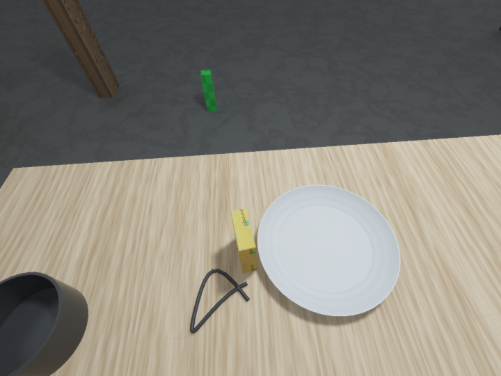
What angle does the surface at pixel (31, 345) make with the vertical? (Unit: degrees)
90°
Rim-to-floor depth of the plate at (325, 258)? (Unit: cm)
1.4 centimetres
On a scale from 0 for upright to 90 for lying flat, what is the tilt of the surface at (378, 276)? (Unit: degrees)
67°
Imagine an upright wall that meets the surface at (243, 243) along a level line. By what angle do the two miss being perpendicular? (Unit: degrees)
0°
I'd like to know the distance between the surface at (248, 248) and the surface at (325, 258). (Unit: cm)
12.2 centimetres
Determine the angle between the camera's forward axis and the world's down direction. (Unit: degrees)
36°
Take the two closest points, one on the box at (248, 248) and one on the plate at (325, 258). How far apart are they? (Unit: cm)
0.6 centimetres
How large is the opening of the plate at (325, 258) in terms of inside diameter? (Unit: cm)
18.0 centimetres
